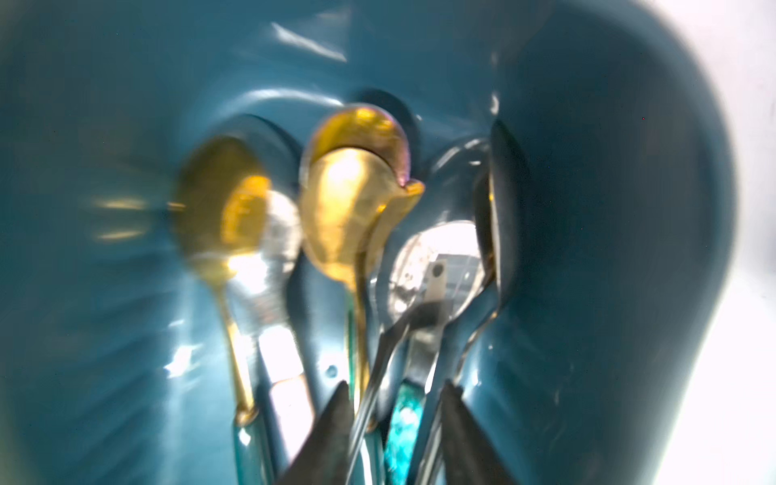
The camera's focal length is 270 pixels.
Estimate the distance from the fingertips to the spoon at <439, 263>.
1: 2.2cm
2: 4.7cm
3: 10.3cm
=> 2
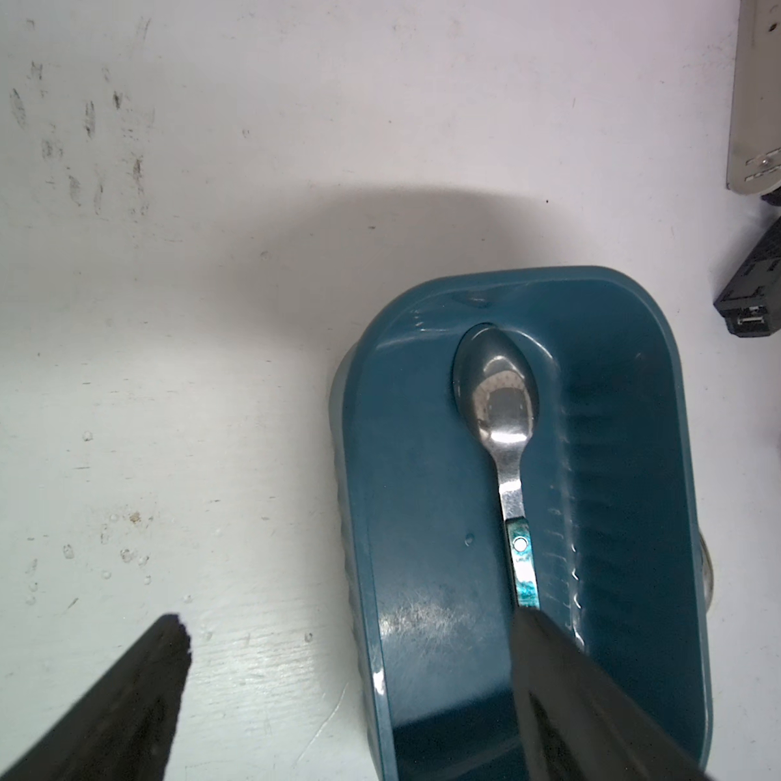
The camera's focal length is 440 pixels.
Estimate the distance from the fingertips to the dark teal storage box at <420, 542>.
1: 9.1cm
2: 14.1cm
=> 2
